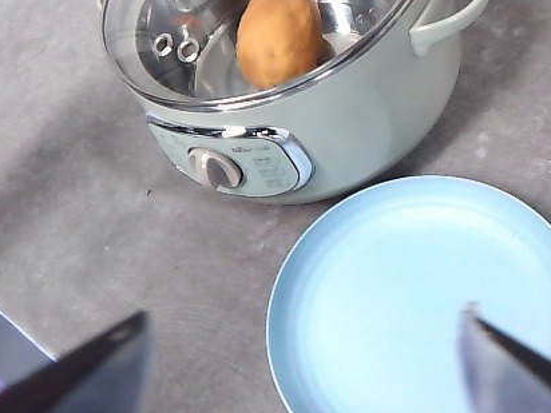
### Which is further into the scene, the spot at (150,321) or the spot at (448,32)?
the spot at (150,321)

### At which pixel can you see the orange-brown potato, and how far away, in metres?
(280,34), 0.431 meters

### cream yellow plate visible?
no

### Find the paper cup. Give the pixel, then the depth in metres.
not in frame

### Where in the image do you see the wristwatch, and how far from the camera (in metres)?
not visible

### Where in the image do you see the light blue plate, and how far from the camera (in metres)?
(429,328), 0.387 meters

